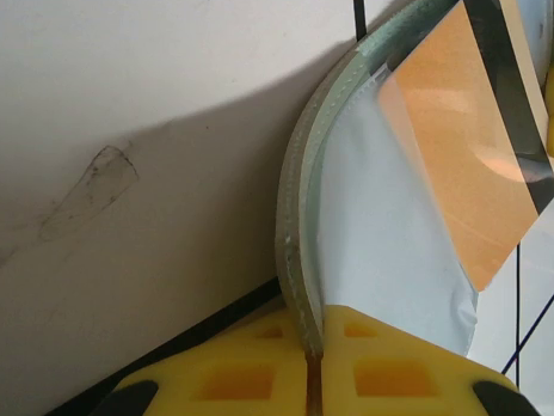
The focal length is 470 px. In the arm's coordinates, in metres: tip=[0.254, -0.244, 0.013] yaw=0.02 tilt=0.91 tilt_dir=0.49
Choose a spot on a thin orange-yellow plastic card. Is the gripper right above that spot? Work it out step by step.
Thin orange-yellow plastic card: at (466, 148)
Spot straight below the gripper: (291, 319)
Error right in the image ≈ 0.054 m
Error up in the image ≈ 0.033 m
Image right, in the arm's axes = (cos(yaw), sin(yaw)) = (cos(0.02), sin(0.02)) = (1.000, 0.020)
Image up, in the arm's axes = (-sin(yaw), cos(yaw)) = (-0.020, 1.000)
Move = error right · image right + error up · image up = 0.054 · (1.000, 0.020) + 0.033 · (-0.020, 1.000) = (0.053, 0.034) m
Goal = tip + move = (0.254, -0.244) + (0.053, 0.034) = (0.307, -0.210) m
Distance to move = √(0.053² + 0.034²) = 0.063 m
Lined up (within 0.02 m)? 0.063 ≥ 0.02, so no
